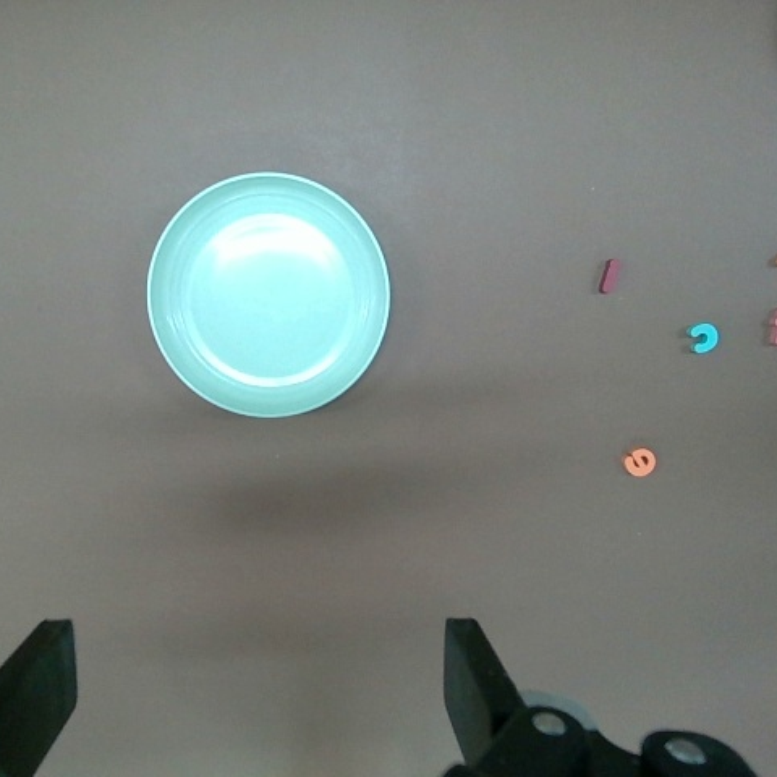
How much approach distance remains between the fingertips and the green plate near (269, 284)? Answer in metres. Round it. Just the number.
0.37
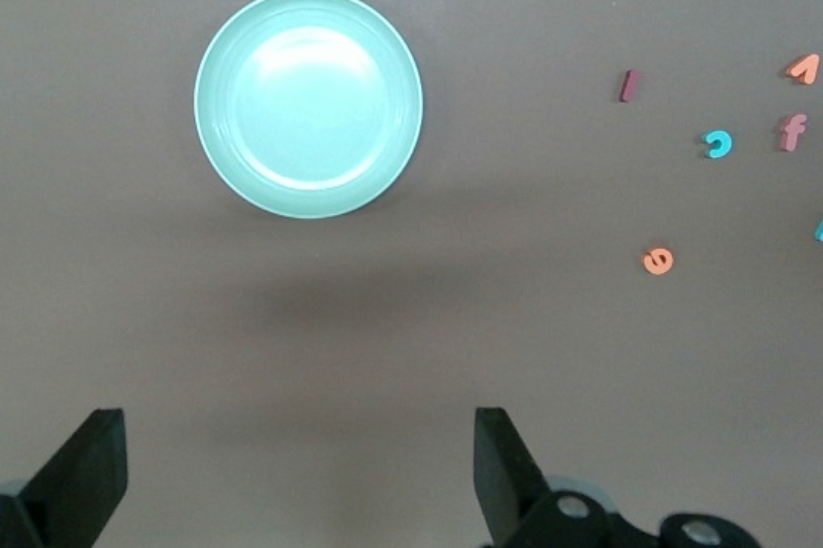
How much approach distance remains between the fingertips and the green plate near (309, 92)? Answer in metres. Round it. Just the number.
0.38
